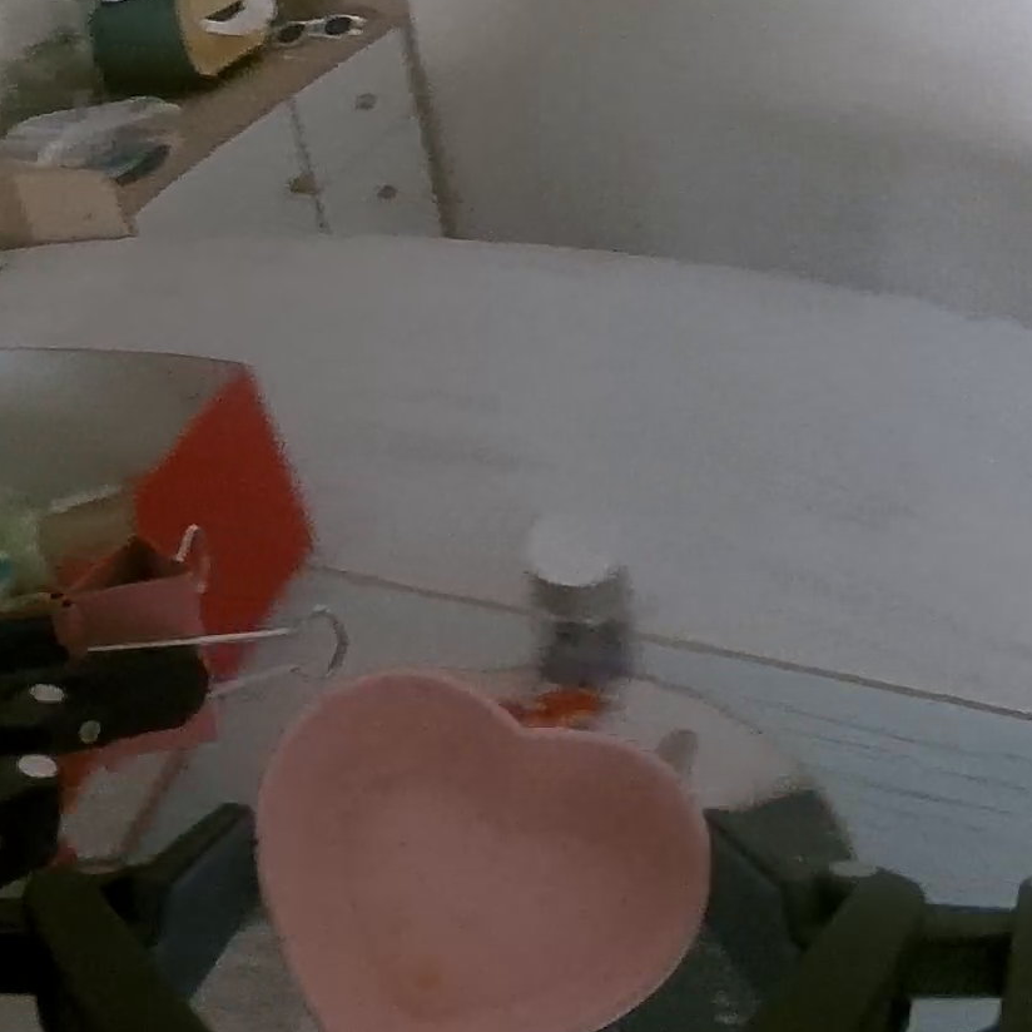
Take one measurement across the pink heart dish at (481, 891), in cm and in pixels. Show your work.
True span ≈ 6.3 cm
Edges: (264, 898), (704, 825)
Apparent span = √((704 - 264)² + (898 - 825)²) = 446 px
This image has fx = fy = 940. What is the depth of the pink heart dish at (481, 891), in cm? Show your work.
Distance from the camera = focal length × true span / apparent span = 940 × 6.3 / 446 = 13.3 cm
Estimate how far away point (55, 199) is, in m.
0.745
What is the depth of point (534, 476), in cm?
46.1
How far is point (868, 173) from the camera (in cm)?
103.3
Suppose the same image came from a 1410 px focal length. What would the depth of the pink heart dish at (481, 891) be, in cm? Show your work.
Distance from the camera = focal length × true span / apparent span = 1410 × 6.3 / 446 = 19.9 cm
